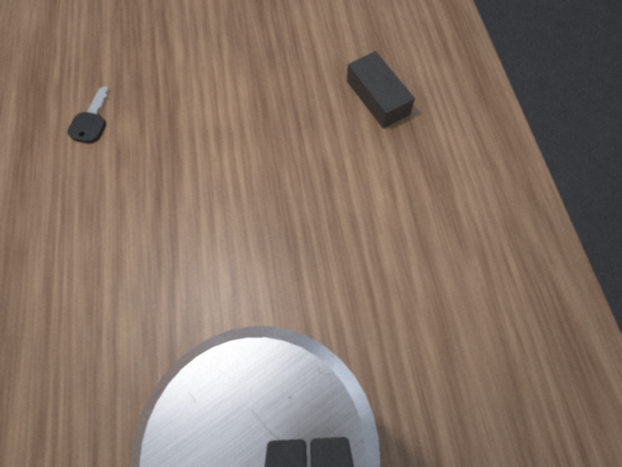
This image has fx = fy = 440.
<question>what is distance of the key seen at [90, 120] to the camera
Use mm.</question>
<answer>298 mm</answer>
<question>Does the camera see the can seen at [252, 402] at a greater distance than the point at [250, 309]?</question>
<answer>Nope</answer>
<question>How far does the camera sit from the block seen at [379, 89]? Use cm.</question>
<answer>28.5 cm</answer>
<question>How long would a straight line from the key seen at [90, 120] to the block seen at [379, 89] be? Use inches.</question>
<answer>7.7 in</answer>
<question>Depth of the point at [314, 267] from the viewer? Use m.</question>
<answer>0.259 m</answer>
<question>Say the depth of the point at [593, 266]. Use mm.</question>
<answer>1119 mm</answer>
